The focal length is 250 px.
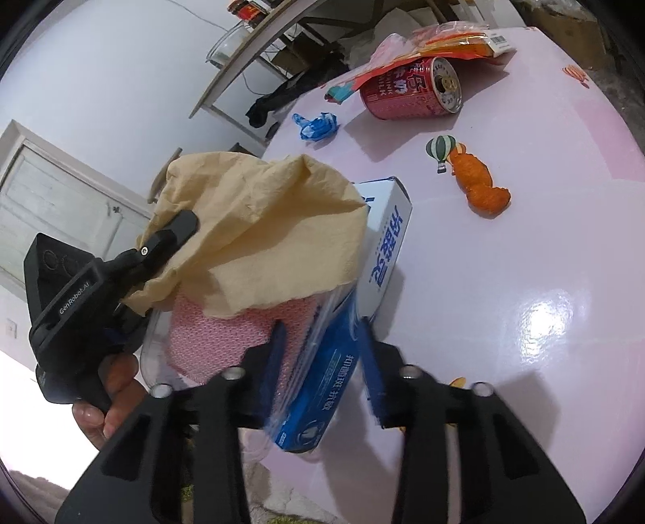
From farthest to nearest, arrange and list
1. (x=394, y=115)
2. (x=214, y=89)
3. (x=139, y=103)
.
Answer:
(x=139, y=103), (x=214, y=89), (x=394, y=115)

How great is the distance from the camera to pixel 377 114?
0.229 meters

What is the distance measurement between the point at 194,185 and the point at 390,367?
0.484 feet

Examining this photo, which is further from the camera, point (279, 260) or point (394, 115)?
point (394, 115)

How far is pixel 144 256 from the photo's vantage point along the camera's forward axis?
0.120m

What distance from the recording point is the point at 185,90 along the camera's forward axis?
1185 mm

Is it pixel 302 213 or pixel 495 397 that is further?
pixel 302 213

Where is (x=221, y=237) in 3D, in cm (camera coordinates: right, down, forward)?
(-5.1, -1.5, 12.1)

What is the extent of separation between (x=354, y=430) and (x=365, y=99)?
11.83 inches

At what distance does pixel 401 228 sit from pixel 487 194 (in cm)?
7.0

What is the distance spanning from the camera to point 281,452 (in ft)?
0.560

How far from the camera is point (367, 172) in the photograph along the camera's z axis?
243 millimetres

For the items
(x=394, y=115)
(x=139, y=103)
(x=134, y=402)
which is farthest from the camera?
(x=139, y=103)

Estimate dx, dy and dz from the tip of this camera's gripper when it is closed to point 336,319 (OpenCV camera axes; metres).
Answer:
(0.008, -0.005, 0.015)

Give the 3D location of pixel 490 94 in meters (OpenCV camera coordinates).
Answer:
(0.174, -0.176, 0.160)

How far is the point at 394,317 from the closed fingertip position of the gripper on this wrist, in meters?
0.058

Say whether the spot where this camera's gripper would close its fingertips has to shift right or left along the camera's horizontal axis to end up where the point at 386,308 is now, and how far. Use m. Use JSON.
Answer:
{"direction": "right", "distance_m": 0.045}

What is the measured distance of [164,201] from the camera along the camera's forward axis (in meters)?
0.134

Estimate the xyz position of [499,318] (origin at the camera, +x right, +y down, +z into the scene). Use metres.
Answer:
(0.101, 0.029, 0.111)

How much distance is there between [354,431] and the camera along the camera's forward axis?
0.139 meters

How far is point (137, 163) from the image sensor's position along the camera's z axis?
110.5cm

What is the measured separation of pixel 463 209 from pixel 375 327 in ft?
0.346

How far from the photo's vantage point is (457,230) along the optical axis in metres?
0.151

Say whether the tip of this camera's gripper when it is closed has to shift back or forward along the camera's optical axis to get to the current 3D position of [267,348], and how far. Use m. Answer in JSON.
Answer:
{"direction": "back", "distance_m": 0.035}

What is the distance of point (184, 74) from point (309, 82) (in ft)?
3.759

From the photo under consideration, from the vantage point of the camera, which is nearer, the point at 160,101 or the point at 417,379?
the point at 417,379

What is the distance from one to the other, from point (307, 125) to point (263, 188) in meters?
0.270
